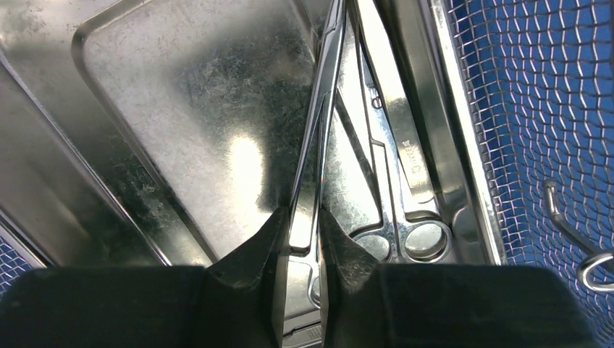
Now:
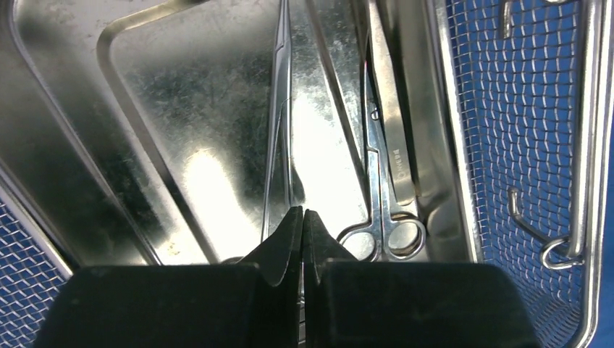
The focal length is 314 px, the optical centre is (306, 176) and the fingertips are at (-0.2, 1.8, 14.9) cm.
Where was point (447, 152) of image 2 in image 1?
[453, 143]
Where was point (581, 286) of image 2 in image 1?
out of view
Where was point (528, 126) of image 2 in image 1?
[561, 103]
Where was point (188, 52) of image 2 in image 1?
[158, 50]
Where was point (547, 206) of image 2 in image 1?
[595, 206]
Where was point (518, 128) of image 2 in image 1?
[550, 107]
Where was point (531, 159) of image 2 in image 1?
[569, 145]
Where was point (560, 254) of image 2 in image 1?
[609, 270]
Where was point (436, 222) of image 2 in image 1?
[462, 222]
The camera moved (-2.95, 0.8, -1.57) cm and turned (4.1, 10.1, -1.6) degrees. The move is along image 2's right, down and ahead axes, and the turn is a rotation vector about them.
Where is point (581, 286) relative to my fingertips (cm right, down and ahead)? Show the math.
In image 1: out of view, so can't triangulate
Estimated depth ≈ 13.8 cm
Right of the camera ≈ 12.3 cm
Down from the camera ≈ 4.9 cm
Offset = (right, down, depth) - fingertips = (12.3, 4.9, 13.8) - (-0.2, 1.8, 14.9) = (12.5, 3.1, -1.1) cm
Between the fingers? no
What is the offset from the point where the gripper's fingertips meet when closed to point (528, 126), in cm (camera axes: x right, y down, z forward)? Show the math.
In image 1: (561, 103)
Lens distortion: small
With the camera's turn undone = (561, 103) rotated by (-4.1, -10.1, 1.6) degrees = (479, 139)
Shift in x = 479 - 528 = -49 px
Pixels from centre = 479 - 306 = 173 px
Depth = (focal length × move right - pixels from centre × move ahead) / shift = (314 × (-2.95) - 173 × (-1.57)) / (-49) = (-926.3 - (-271.61)) / (-49) = -654.69 / (-49) = 13.4 cm
Right of the camera = (x - centre x) × depth / focal length = (528 - 306) × 13.4 / 314 = 9.5 cm
Down from the camera = (y - centre y) × depth / focal length = (126 - 176) × 13.4 / 314 = -2.1 cm
Offset = (right, down, depth) - fingertips = (9.5, -2.1, 13.4) - (-0.2, 1.8, 14.9) = (9.7, -3.9, -1.5) cm
Between the fingers? no
